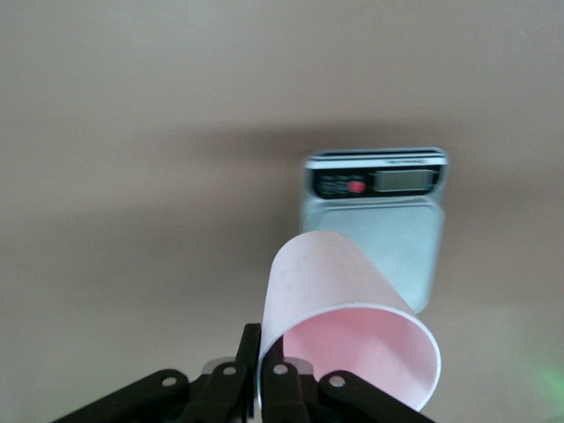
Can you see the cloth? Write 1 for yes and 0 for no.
0
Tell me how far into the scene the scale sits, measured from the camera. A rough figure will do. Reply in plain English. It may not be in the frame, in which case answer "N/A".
The scale appears at a camera distance of 0.35 metres.
